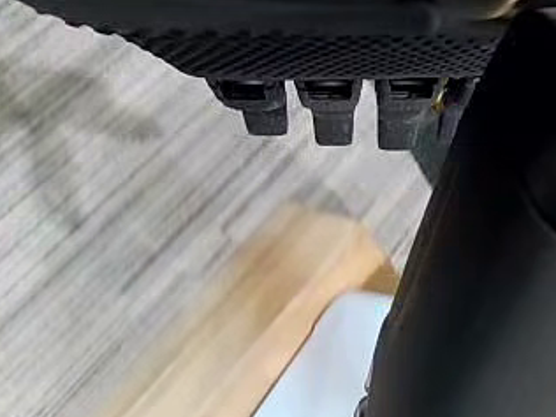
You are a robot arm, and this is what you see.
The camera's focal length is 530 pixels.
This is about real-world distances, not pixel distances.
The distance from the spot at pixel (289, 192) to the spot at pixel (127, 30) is 72.4cm.
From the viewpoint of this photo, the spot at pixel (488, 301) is 6.4cm away.
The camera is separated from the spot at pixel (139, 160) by 68.4cm.
